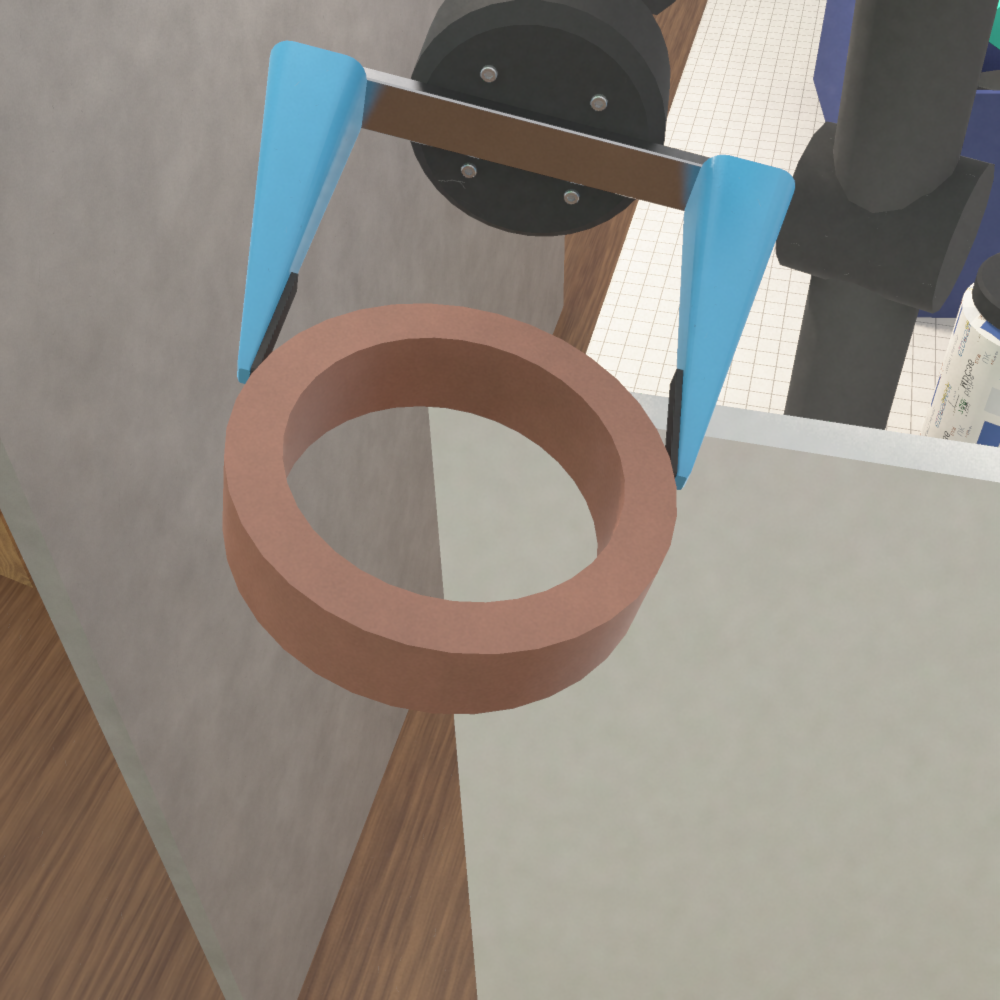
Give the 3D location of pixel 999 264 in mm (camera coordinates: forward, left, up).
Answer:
(649, -277, 131)

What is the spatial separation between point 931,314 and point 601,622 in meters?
0.69

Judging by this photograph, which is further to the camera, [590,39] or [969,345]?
[969,345]

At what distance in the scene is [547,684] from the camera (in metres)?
0.25

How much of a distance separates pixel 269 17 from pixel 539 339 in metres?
0.59

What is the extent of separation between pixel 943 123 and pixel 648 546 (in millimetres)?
345

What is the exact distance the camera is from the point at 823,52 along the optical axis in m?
1.07

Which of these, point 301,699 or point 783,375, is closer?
point 783,375

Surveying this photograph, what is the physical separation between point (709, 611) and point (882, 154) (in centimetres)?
21.7

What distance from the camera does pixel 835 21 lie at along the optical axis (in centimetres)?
102.4

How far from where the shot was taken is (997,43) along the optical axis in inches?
34.35

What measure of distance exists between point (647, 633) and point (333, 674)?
32.9 cm

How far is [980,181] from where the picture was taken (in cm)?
53.7

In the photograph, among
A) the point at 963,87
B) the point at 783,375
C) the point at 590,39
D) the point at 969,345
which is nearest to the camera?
the point at 590,39

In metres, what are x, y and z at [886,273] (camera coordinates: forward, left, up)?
(0.554, -0.183, 0.107)

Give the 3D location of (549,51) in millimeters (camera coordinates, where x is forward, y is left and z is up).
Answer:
(342, -14, 131)

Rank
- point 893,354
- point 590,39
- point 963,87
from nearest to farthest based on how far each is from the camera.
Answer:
1. point 590,39
2. point 963,87
3. point 893,354

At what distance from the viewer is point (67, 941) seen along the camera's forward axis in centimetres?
127.1

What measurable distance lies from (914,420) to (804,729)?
283mm

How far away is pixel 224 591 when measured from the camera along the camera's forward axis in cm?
86.8

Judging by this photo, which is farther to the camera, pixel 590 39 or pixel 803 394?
pixel 803 394

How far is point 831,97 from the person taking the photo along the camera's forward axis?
1.03 meters

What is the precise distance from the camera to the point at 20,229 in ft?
1.85
